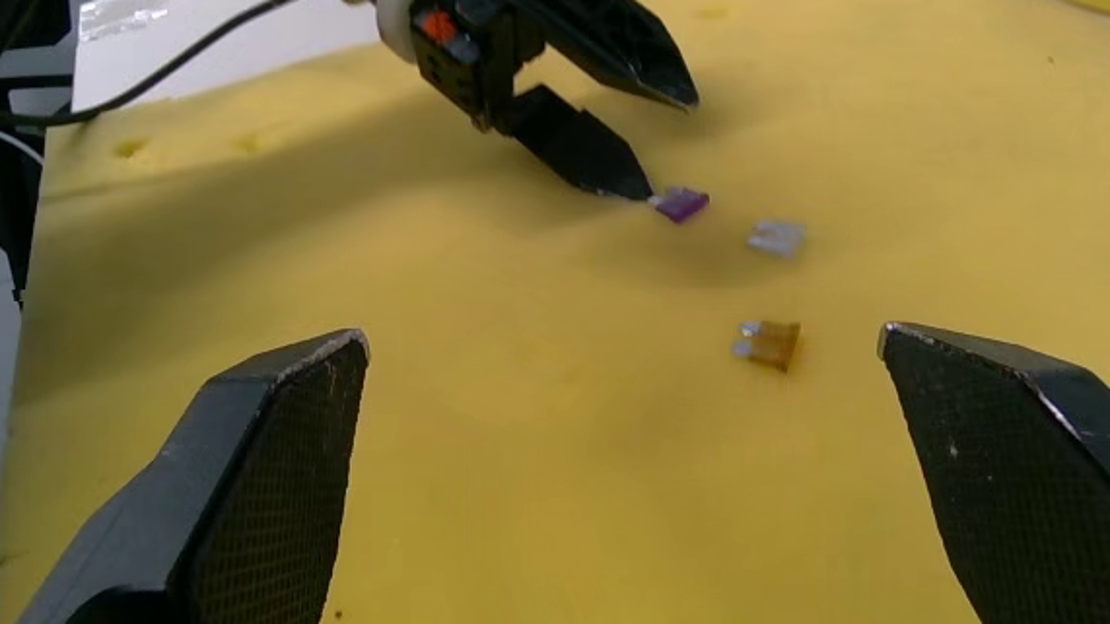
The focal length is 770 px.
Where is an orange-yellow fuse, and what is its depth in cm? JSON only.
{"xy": [766, 343], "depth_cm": 24.1}
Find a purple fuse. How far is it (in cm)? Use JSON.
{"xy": [681, 203], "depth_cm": 29.7}
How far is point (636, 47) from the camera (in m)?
0.251
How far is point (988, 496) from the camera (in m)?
0.080
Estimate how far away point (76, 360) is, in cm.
26.1
